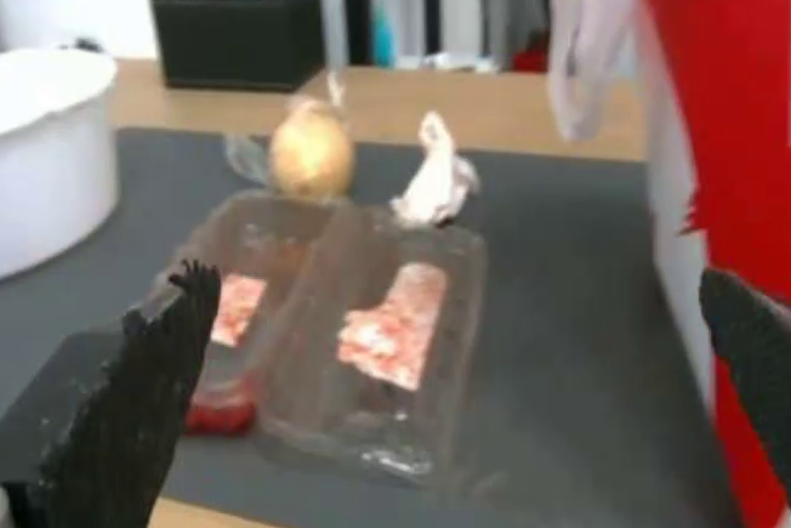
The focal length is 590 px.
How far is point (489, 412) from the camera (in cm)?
34.7
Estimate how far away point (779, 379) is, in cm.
10.2
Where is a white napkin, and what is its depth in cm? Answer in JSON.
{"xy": [443, 181], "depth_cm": 49.9}
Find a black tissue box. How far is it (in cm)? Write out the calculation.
Position in the image: (225, 39)
Opposite edges: (157, 34), (323, 34)
Apparent size = 323 − 157 = 166 px
Physical size ≈ 22.5 cm
Depth = focal length × physical size / apparent size = 590 × 22.5 / 166 = 80.0 cm
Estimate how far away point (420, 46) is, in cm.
156.9
